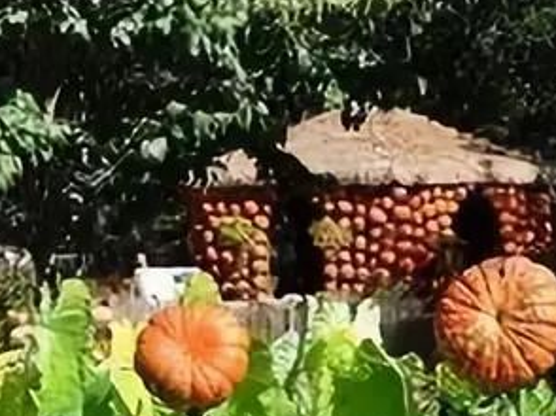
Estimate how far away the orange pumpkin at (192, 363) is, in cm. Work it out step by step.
Edge pixels: (133, 358), (249, 358)
Actual span ≈ 27.8 cm
Apparent span = 249 - 133 = 116 px
Focal length ≈ 2040 px
Depth = focal length × actual span / apparent span = 2040 × 27.8 / 116 = 488.9 cm
